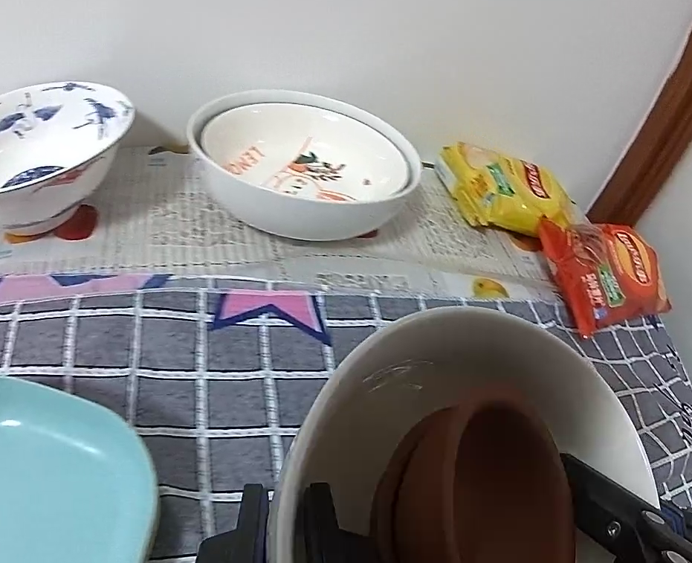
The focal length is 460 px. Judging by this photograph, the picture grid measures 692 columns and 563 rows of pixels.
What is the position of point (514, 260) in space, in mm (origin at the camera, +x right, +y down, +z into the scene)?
(176, -28, 458)

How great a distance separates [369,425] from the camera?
113 mm

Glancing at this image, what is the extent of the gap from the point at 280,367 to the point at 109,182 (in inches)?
9.77

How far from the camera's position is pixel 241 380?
27.1cm

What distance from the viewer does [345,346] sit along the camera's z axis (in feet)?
1.02

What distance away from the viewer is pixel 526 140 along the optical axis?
0.57m

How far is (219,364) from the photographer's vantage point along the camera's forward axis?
27.4 centimetres

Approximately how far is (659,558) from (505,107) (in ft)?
1.76

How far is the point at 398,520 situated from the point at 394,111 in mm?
475

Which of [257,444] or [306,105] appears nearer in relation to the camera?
[257,444]

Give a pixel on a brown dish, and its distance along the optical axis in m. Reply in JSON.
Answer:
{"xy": [485, 503], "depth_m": 0.117}

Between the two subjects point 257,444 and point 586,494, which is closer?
point 586,494

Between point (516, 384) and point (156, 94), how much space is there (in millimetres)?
415

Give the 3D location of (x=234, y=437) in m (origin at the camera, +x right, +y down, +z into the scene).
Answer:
(-0.063, 0.088, 0.244)

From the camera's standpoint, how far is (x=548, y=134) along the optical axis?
0.56m

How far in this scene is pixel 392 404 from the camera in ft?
0.38

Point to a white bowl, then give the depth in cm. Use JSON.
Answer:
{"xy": [447, 375], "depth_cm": 12.7}

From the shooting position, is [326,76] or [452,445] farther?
[326,76]

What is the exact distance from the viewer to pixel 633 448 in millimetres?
119
